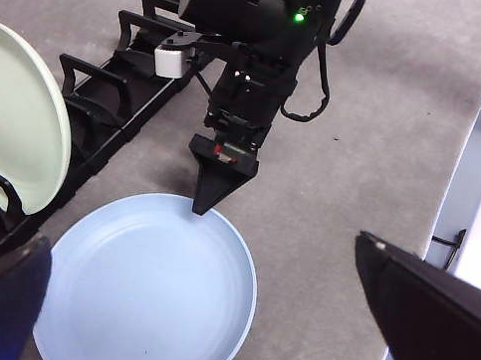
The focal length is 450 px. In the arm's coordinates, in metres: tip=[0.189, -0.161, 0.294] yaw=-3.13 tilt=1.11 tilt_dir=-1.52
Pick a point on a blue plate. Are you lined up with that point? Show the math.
Blue plate: pixel (148, 300)
Spot straight below the gripper: below the picture
Gap right in the picture ≈ -0.078 m
Gap up in the picture ≈ 0.121 m
Picture right, in the arm's axes = (cos(yaw), sin(yaw)) = (cos(-3.13), sin(-3.13)) = (-1.000, -0.012)
Picture up, in the arm's axes = (-sin(yaw), cos(yaw)) = (0.012, -1.000)
Move = gap right × picture right + gap up × picture up = -0.078 × (-1.000, -0.012) + 0.121 × (0.012, -1.000) = (0.079, -0.120) m
New position = tip + move = (0.189, -0.161) + (0.079, -0.120) = (0.268, -0.281) m
Distance to move = √(0.079² + (-0.120)²) = 0.144 m
Lined up (within 0.02 m)? 0.144 ≥ 0.02, so no
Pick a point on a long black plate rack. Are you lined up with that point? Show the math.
Long black plate rack: pixel (119, 88)
Spot straight below the gripper: below the picture
Gap right in the picture ≈ -0.117 m
Gap up in the picture ≈ 0.348 m
Picture right, in the arm's axes = (cos(yaw), sin(yaw)) = (cos(-3.13), sin(-3.13)) = (-1.000, -0.012)
Picture up, in the arm's axes = (-sin(yaw), cos(yaw)) = (0.012, -1.000)
Move = gap right × picture right + gap up × picture up = -0.117 × (-1.000, -0.012) + 0.348 × (0.012, -1.000) = (0.121, -0.347) m
New position = tip + move = (0.189, -0.161) + (0.121, -0.347) = (0.310, -0.508) m
Distance to move = √(0.121² + (-0.347)²) = 0.367 m
Lined up (within 0.02 m)? 0.367 ≥ 0.02, so no
